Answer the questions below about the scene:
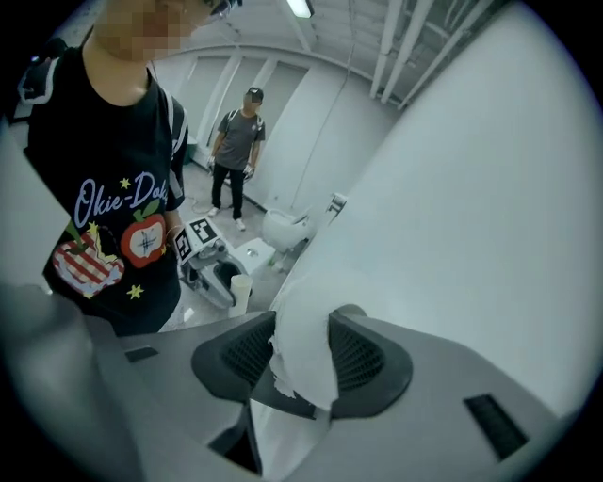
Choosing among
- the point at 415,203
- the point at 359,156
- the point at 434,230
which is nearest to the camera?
the point at 434,230

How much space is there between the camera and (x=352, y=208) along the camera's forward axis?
2.410 feet

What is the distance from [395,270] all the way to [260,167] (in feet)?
7.831

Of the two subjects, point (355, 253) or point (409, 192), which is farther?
point (355, 253)

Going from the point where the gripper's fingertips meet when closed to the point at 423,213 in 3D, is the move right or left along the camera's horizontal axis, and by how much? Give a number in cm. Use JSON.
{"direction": "right", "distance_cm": 18.0}

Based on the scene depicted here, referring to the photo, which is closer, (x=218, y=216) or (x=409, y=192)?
(x=409, y=192)

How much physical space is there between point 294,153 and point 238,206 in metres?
1.104

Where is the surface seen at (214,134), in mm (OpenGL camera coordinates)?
(-1614, 1961, -2015)

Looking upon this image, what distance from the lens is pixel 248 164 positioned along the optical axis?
4.837 feet

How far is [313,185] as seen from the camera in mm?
2025

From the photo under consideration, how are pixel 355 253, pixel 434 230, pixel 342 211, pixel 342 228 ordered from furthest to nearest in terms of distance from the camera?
pixel 342 211 > pixel 342 228 > pixel 355 253 > pixel 434 230

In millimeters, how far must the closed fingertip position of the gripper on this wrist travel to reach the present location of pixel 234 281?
195

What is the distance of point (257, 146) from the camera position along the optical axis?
1406 millimetres

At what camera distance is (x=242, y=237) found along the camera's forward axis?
173.5cm

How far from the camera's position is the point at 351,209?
74.5cm

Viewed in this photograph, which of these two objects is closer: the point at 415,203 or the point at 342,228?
the point at 415,203

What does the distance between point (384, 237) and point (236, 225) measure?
1.895m

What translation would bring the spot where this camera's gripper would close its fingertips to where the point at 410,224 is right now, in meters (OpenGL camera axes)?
(0.170, 0.077, -0.077)

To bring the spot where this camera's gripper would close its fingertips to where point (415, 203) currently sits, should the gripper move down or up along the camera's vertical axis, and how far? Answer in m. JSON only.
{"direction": "up", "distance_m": 0.114}

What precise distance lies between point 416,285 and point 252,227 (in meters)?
2.001

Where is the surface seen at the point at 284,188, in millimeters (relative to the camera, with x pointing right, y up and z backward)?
(-279, 805, -2131)

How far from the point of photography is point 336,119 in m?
1.596

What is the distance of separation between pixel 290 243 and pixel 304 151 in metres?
1.347

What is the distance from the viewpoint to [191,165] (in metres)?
2.309

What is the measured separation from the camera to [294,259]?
1894mm

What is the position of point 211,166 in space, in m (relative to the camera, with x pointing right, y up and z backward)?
(-1.054, 0.867, -1.386)

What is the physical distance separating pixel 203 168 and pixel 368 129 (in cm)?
296.1
